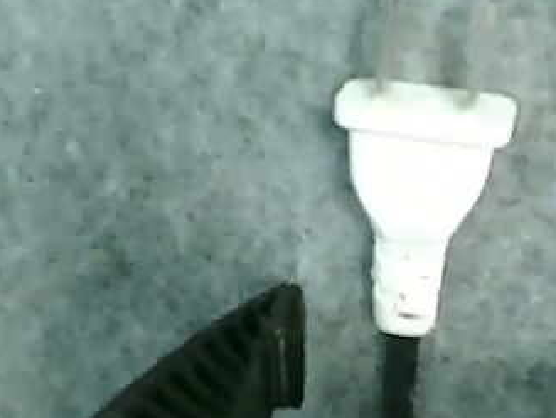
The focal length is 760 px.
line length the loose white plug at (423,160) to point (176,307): 5 centimeters
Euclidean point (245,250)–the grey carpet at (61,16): 5 centimeters
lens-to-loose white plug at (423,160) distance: 11 centimeters
